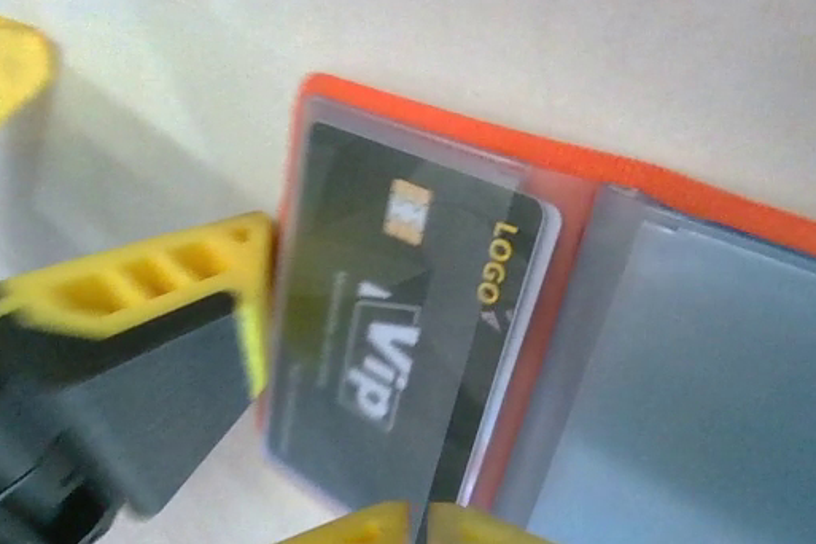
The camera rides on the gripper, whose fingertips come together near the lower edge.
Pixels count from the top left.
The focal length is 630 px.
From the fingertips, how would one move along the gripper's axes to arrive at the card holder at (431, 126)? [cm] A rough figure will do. right: 0 cm, up: 5 cm and forward: 6 cm
